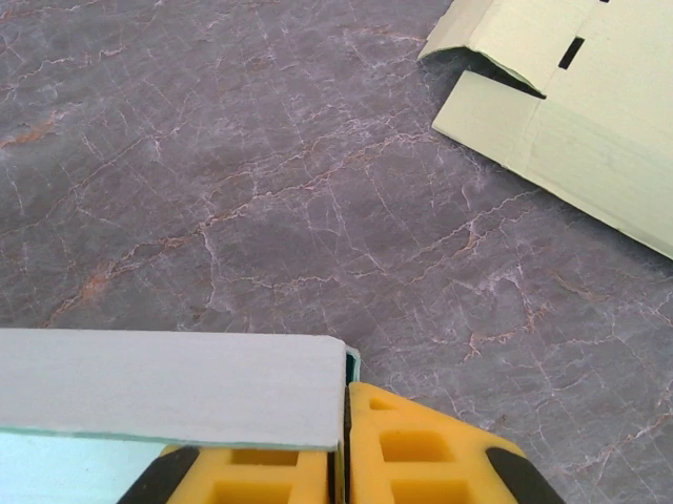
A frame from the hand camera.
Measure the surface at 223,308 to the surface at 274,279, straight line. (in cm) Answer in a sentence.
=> Measured in 3D, the distance from the surface at 223,308 to the surface at 274,279 is 2.9cm.
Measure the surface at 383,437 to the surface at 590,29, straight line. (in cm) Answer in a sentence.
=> Measured in 3D, the distance from the surface at 383,437 to the surface at 590,29 is 23.0cm.
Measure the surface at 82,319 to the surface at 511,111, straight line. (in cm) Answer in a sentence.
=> Measured in 3D, the distance from the surface at 82,319 to the surface at 511,111 is 24.1cm.
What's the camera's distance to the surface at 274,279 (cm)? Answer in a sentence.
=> Measured from the camera, the surface at 274,279 is 20.9cm away.
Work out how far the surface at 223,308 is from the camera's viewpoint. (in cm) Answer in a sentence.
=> Along the camera's viewing axis, the surface at 223,308 is 20.6cm out.
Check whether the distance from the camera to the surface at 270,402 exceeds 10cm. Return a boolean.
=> False
